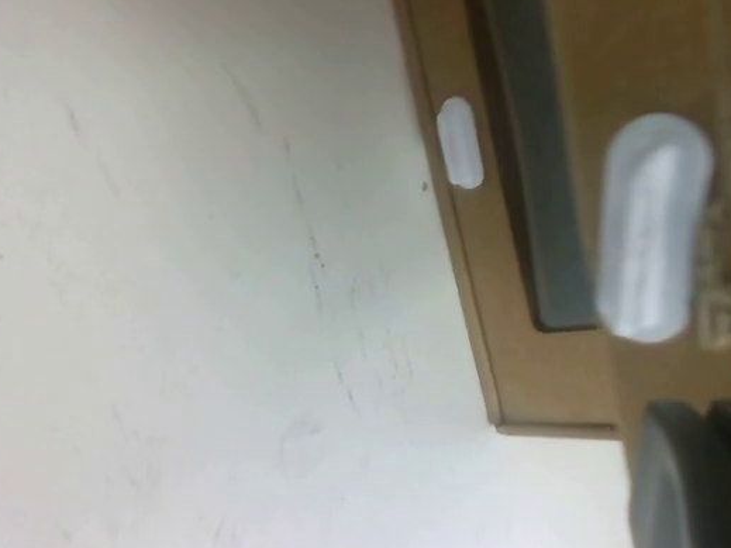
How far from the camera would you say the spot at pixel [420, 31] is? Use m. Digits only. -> 0.373
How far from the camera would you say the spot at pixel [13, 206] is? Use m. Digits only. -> 0.222
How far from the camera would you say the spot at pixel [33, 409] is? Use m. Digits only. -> 0.221
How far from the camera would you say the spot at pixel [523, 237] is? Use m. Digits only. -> 0.378
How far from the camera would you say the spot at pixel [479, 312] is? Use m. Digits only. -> 0.399
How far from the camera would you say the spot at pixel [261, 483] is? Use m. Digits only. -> 0.285
